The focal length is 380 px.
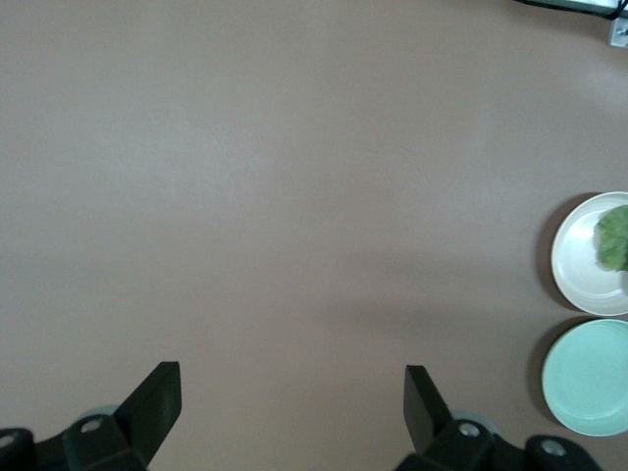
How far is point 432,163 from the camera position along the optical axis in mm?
599

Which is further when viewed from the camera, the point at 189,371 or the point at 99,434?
the point at 189,371

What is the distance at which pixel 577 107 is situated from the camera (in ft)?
1.97

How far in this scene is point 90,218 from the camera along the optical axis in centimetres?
58.7

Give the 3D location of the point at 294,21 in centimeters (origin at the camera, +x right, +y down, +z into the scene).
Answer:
(-3.4, -33.2, 57.3)

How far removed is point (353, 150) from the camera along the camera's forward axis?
1.944 ft

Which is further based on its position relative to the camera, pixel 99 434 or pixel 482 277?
pixel 482 277

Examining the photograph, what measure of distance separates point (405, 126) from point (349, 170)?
0.11m

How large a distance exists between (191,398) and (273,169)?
0.39 m

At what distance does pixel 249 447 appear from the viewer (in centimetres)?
62.8

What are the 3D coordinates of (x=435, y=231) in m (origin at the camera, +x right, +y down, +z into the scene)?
(0.189, -0.014, 0.608)

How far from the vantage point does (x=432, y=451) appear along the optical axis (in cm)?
9.5

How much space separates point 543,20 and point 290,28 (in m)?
0.39

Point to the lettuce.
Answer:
(614, 237)

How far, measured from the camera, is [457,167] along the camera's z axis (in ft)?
1.97

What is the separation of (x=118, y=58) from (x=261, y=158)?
0.855ft

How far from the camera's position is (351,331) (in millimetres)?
617
